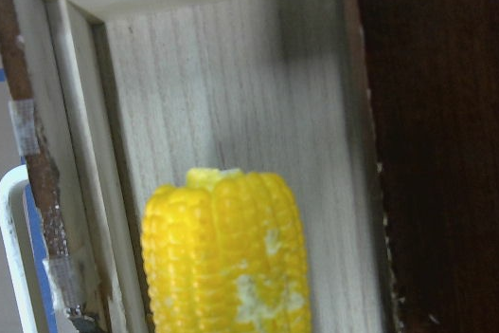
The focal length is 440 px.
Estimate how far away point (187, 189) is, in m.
0.14
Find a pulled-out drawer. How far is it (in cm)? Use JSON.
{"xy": [209, 84], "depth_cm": 23.2}
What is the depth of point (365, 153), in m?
0.22
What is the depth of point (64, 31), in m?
0.19
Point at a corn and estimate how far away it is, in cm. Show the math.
Position in the image: (229, 292)
Edges: (152, 313), (309, 302)
Size in the image = sqrt((309 - 152)^2 + (313 - 302)^2) = 157 px
Actual size ≈ 5.1 cm
Distance from the camera = focal length * actual size / size in the image = 440 * 5.1 / 157 = 14.3 cm
